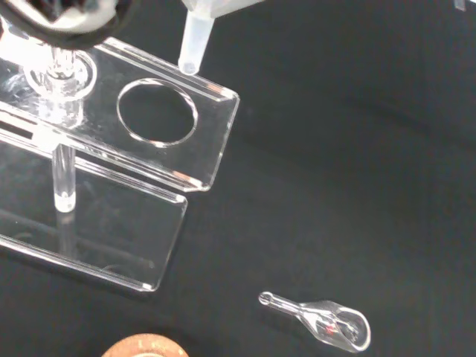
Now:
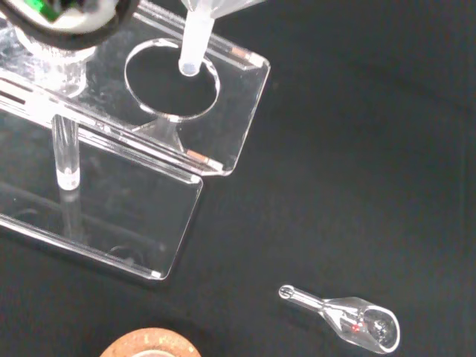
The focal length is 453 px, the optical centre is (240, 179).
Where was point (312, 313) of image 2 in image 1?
[290, 317]
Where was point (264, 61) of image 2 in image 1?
[234, 93]
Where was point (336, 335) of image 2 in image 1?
[312, 337]
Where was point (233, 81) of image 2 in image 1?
[208, 111]
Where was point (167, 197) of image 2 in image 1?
[155, 216]
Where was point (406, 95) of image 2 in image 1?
[370, 117]
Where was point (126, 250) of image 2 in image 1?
[118, 267]
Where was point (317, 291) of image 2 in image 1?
[293, 296]
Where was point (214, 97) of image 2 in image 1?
[192, 125]
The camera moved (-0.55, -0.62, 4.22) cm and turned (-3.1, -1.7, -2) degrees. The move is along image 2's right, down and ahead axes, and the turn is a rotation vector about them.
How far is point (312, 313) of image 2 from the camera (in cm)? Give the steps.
Match in image 1: (290, 317)
Lens distortion: small
Corrected for the turn = (290, 317) rotated by (3.1, 1.7, 2) degrees = (298, 293)
Disparity in y = 293 - 313 = -20 px
Pixels from centre = 293 - 179 = 114 px
Depth = (focal length × move down - pixels from centre × move ahead) / disparity = (453 × (-0.62) - 114 × 4.22) / (-20) = (-280.86 - 481.08) / (-20) = -761.94 / (-20) = 38.1 cm
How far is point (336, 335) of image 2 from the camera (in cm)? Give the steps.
Match in image 1: (312, 337)
Lens distortion: small
Corrected for the turn = (312, 337) rotated by (3.1, 1.7, 2) degrees = (319, 313)
Disparity in y = 313 - 335 = -22 px
Pixels from centre = 313 - 179 = 134 px
Depth = (focal length × move down - pixels from centre × move ahead) / disparity = (453 × (-0.62) - 134 × 4.22) / (-22) = (-280.86 - 565.48) / (-22) = -846.34 / (-22) = 38.5 cm
